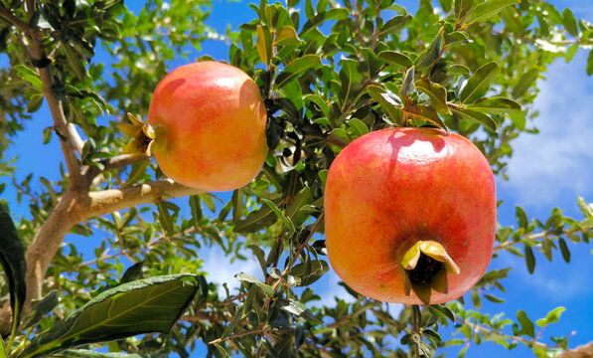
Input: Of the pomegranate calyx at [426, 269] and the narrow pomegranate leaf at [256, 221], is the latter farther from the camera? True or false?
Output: True
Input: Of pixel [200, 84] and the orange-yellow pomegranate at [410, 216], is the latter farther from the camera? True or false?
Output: False
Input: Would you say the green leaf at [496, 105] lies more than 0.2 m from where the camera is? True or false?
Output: True
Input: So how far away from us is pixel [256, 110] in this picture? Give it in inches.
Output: 20.2 in
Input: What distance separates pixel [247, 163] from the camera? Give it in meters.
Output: 0.516 m
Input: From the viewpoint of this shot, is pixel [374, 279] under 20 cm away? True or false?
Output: False
